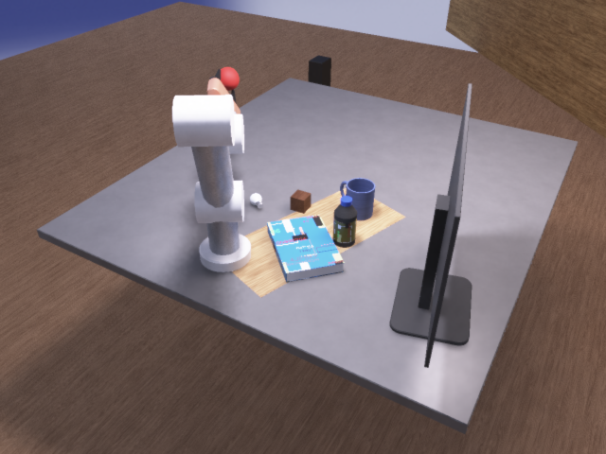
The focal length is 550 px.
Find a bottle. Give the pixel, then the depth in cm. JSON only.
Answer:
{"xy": [345, 223], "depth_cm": 137.8}

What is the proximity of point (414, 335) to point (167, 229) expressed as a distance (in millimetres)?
722

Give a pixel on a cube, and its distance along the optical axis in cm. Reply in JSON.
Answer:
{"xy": [300, 201], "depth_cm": 153.1}

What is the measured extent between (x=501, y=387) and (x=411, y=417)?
40.1cm

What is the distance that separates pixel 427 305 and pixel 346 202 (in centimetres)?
32.2

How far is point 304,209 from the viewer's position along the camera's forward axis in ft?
5.060

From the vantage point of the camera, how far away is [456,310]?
122.4 cm

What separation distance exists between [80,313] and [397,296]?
1736mm

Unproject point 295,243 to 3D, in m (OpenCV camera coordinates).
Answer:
(-0.018, 0.042, 1.389)

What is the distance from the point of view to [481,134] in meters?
1.957

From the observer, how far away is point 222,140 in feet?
3.399

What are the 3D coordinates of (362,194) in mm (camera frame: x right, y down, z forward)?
(159, -88, 1469)

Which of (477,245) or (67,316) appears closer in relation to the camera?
(477,245)

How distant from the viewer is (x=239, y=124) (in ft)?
4.308

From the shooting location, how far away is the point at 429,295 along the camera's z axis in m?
1.202

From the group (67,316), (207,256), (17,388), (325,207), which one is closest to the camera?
(207,256)

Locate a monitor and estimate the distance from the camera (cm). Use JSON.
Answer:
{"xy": [458, 288], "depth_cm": 128.5}

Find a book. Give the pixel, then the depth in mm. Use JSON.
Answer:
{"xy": [304, 248], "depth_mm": 1374}

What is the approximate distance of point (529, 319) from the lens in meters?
2.454

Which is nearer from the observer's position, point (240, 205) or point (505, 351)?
point (240, 205)

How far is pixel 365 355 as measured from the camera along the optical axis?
1.132m
